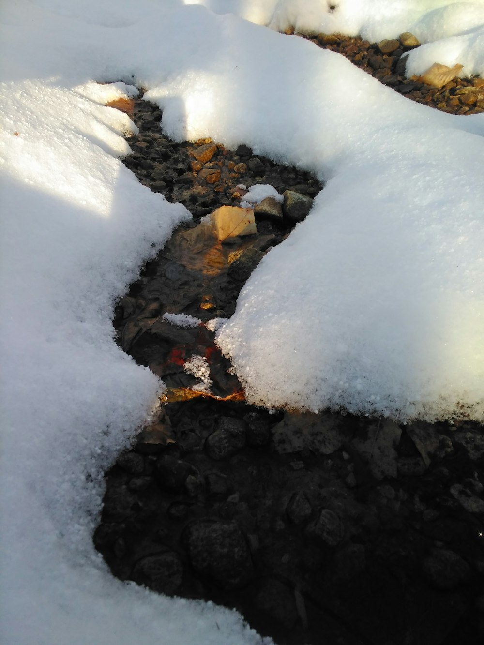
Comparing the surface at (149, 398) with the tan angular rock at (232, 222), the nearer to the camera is the surface at (149, 398).
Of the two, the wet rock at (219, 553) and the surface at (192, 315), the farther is the surface at (192, 315).
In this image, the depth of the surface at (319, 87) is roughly 112.3 cm.
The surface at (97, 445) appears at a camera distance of 59.8 cm.
